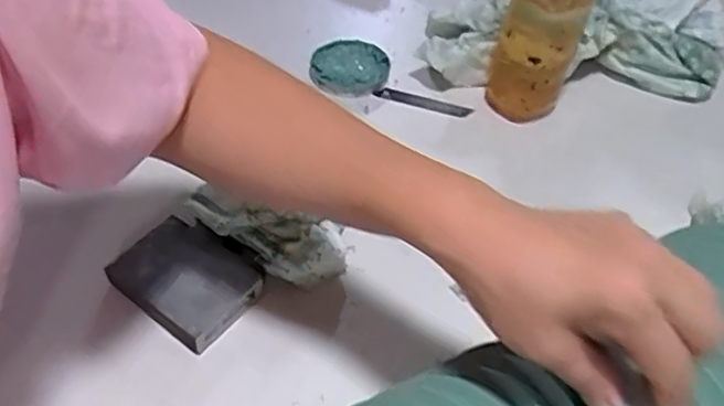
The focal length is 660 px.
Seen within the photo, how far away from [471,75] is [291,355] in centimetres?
36.7

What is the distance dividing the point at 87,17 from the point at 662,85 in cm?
59.1

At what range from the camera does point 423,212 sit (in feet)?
1.06

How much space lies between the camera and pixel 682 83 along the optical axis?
2.268ft

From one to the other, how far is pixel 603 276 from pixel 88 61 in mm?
246

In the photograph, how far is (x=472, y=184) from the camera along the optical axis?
33.7cm

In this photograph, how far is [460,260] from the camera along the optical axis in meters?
0.31

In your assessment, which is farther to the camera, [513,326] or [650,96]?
[650,96]

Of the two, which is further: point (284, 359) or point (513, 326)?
point (284, 359)

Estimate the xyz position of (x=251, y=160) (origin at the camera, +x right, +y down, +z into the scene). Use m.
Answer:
(-0.062, -0.024, 0.368)

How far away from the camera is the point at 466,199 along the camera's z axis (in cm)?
32.6

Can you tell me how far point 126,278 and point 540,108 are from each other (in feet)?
1.35

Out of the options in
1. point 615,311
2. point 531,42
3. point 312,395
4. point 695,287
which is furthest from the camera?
point 531,42

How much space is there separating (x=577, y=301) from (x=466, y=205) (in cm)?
7.1

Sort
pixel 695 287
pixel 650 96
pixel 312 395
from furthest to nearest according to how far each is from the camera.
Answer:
pixel 650 96 > pixel 312 395 > pixel 695 287

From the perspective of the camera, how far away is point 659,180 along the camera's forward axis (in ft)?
2.12

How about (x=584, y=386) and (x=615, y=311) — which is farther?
(x=584, y=386)

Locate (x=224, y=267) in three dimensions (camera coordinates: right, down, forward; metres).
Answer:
(-0.104, 0.049, 0.505)

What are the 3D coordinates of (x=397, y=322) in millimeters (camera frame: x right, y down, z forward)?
(28, 92, 510)

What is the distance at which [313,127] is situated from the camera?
1.193ft

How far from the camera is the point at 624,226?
1.023 feet

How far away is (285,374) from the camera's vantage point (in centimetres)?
47.3

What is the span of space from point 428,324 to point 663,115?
1.213 ft
